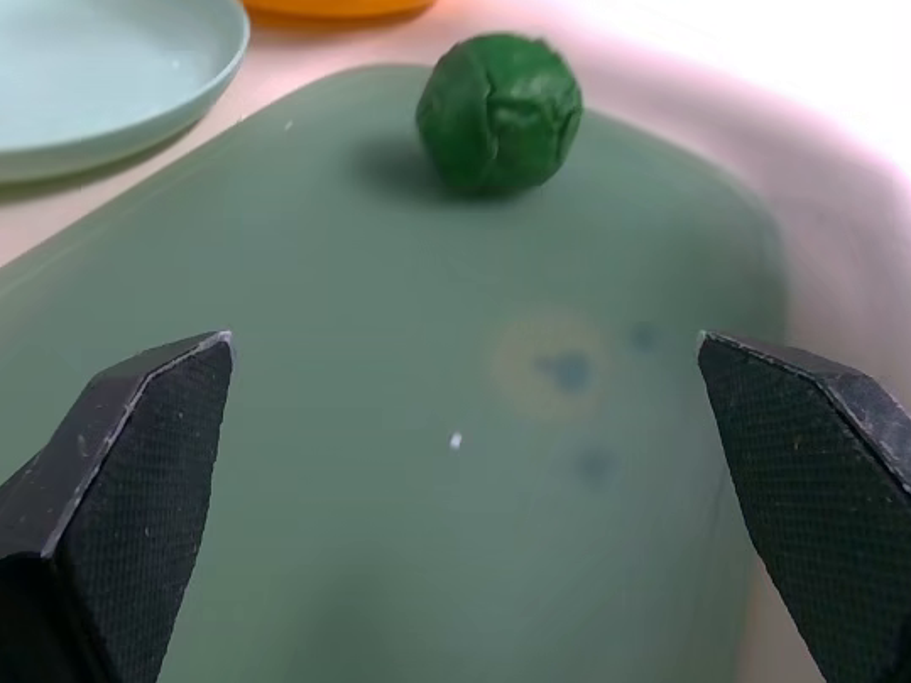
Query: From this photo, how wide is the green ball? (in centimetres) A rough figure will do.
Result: Roughly 6 centimeters.
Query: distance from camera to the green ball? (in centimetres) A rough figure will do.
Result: Roughly 22 centimeters.
